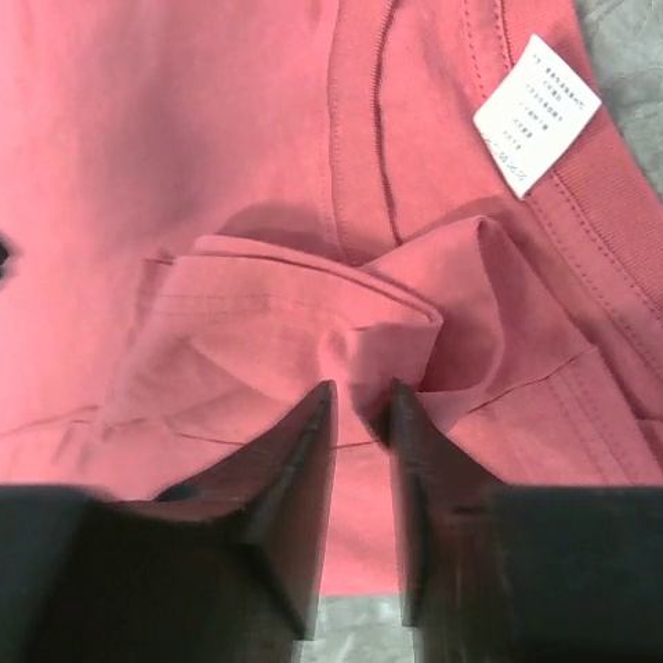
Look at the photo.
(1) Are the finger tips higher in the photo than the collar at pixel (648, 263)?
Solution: No.
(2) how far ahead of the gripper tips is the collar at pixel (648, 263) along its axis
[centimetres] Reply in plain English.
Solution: The forward distance from the fingertips along the tool axis to the collar at pixel (648, 263) is 2.6 centimetres.
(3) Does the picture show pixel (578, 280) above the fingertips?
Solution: Yes.
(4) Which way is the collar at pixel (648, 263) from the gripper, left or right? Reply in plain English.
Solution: The lateral correction needed for the collar at pixel (648, 263) is to the right.
